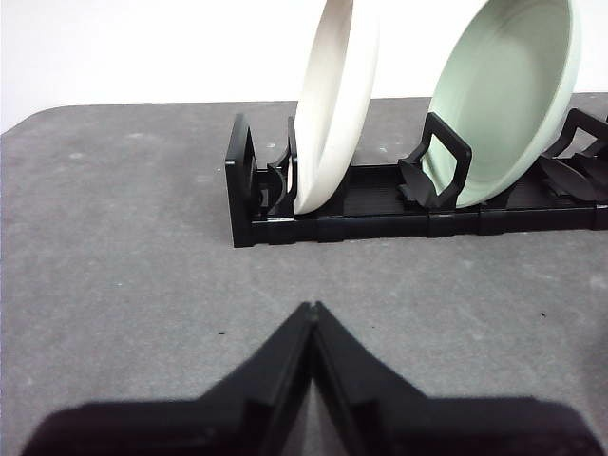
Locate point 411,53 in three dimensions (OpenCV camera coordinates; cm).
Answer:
(16.5, -28.7, 71.0)

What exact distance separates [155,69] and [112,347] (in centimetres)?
55.0

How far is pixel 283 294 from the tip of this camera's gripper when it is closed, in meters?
0.184

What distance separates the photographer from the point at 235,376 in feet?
0.286

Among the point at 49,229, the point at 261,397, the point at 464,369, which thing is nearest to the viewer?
the point at 261,397

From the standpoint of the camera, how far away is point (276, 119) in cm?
65.1

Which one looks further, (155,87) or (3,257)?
(155,87)

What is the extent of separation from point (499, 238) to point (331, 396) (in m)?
0.325

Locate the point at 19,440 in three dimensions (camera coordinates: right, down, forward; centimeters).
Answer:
(-15.1, 10.9, 22.2)

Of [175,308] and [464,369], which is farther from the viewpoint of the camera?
[175,308]

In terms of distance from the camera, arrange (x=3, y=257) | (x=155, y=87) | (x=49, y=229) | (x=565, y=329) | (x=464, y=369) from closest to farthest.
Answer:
(x=464, y=369) → (x=565, y=329) → (x=3, y=257) → (x=49, y=229) → (x=155, y=87)

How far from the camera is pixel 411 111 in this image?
2.202 feet

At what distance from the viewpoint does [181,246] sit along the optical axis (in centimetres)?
36.7

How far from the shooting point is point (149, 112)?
2.214ft

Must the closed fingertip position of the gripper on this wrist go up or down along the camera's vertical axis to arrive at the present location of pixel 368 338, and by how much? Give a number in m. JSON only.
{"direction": "down", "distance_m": 0.044}

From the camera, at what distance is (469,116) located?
42.2 centimetres

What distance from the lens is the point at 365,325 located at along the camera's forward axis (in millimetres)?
289

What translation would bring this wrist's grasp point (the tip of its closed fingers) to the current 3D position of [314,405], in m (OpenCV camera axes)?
(0.002, 0.071, 0.107)

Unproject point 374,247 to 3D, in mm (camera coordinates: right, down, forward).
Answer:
(54, 16, 366)

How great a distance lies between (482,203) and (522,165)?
0.065 meters

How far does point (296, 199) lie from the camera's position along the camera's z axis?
35.3cm

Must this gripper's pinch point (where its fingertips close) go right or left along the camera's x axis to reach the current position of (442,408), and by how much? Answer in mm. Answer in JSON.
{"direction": "right", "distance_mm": 17}

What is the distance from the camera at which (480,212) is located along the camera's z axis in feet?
1.209

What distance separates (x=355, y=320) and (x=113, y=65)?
616 millimetres

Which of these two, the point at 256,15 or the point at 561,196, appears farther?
the point at 256,15

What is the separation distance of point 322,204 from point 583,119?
0.284 m

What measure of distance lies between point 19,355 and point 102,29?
564 millimetres
